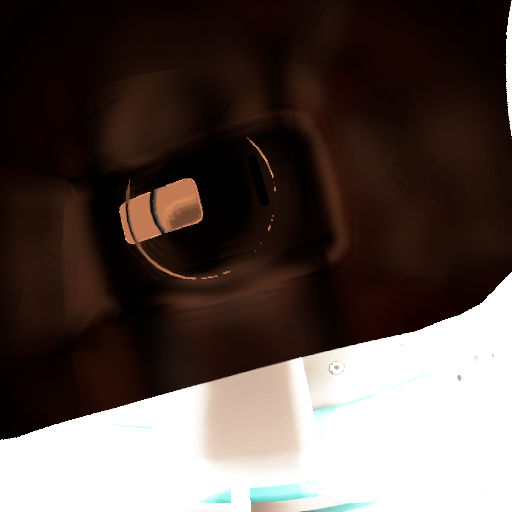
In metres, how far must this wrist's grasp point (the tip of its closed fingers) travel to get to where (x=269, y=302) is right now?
0.117

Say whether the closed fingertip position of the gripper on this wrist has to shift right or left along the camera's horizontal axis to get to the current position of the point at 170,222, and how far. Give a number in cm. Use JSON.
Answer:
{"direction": "left", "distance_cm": 2.3}

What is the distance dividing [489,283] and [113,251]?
3.05 inches

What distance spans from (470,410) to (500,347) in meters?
0.987

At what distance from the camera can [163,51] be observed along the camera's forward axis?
2.4 centimetres

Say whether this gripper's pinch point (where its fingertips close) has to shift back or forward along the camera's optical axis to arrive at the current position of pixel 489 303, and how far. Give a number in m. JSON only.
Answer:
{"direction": "forward", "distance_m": 0.167}

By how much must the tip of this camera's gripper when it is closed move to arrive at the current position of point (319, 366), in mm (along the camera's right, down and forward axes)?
(17, 19, -94)

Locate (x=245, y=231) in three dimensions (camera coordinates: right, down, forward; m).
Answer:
(-0.003, -0.006, 0.061)

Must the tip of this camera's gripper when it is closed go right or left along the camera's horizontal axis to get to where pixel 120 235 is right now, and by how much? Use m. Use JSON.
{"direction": "left", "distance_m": 0.040}

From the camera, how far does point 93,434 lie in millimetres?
2653

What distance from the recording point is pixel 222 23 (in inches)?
0.86

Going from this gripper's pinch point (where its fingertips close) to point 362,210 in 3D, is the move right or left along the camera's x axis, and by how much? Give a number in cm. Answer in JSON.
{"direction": "right", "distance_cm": 1.9}

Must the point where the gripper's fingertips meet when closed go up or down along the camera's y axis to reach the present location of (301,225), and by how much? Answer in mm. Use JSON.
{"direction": "up", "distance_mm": 20}

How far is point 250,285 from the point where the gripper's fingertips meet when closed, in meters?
0.102

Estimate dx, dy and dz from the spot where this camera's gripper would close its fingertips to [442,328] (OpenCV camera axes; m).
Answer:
(0.348, 0.123, 0.197)

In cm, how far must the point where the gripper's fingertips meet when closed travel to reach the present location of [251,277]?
10.0

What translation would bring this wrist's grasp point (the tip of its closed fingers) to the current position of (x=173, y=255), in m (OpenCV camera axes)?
(-0.023, -0.013, -0.096)

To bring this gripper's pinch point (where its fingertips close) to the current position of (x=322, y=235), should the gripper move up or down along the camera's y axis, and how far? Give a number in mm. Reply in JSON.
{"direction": "up", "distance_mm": 18}

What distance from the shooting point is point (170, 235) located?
0.062 metres

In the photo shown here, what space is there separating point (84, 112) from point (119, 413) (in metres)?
0.086
